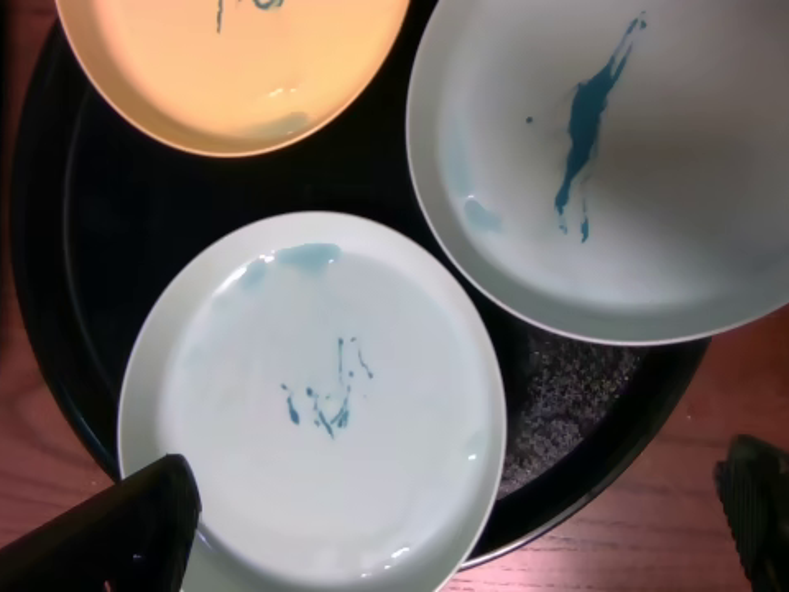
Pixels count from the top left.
How far ahead of the fingertips, in the direction they point, is the smeared plate at 311,379?
Answer:
13.9cm
hand lined up w/ the smeared plate at 311,379 to within 4cm? (yes/no)
Answer:
No
